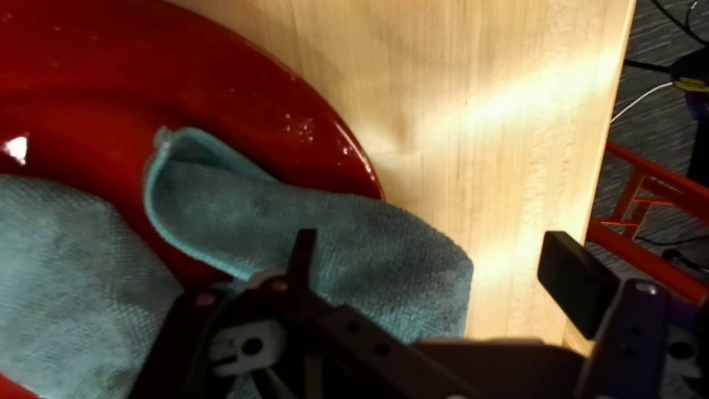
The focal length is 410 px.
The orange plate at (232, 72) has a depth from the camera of 0.151 meters.
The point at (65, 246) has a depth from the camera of 0.164 meters.
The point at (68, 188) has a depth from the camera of 0.157 meters.
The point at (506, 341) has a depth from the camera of 0.097 meters.
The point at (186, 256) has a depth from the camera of 0.197 meters.
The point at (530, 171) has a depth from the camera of 0.231 meters.
